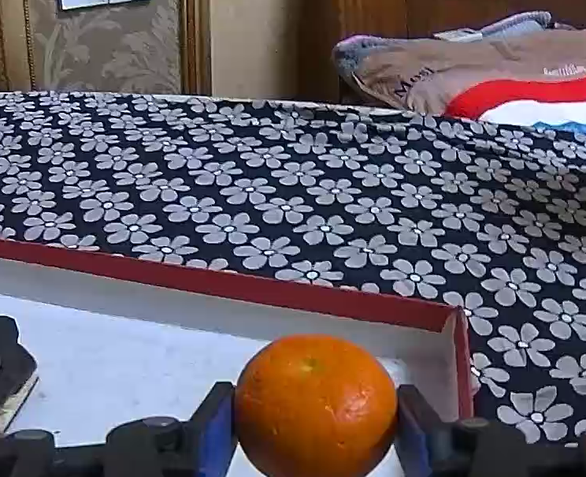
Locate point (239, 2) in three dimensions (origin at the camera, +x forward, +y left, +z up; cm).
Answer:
(113.2, 11.2, 48.1)

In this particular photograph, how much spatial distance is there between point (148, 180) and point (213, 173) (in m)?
0.05

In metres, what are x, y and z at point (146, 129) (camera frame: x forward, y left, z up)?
(0.536, 0.138, 0.102)

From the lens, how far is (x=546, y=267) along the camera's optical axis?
1.173 feet

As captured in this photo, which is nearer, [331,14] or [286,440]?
[286,440]

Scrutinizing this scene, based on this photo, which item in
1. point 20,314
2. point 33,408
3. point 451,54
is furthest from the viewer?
point 451,54

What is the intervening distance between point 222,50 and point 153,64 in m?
0.16

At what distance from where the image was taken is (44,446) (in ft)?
0.27

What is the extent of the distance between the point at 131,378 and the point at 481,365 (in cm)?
17.0

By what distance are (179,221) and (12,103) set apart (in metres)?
0.37

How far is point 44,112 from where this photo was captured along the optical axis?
58.5 centimetres

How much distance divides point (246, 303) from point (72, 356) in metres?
0.09

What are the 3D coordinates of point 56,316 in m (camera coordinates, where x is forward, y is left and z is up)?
(0.293, 0.126, -0.041)

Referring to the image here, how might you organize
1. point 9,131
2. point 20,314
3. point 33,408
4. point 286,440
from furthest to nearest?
1. point 9,131
2. point 20,314
3. point 33,408
4. point 286,440

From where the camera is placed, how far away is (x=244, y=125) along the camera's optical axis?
0.53m

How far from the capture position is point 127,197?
415 millimetres

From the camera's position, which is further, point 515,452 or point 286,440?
point 286,440

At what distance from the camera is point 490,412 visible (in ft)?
0.81

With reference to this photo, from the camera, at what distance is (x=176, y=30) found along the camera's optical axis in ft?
3.46

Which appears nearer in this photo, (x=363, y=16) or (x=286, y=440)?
(x=286, y=440)

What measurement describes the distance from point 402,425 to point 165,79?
106.4 centimetres

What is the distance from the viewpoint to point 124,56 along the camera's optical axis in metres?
1.02

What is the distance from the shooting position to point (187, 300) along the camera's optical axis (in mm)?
282
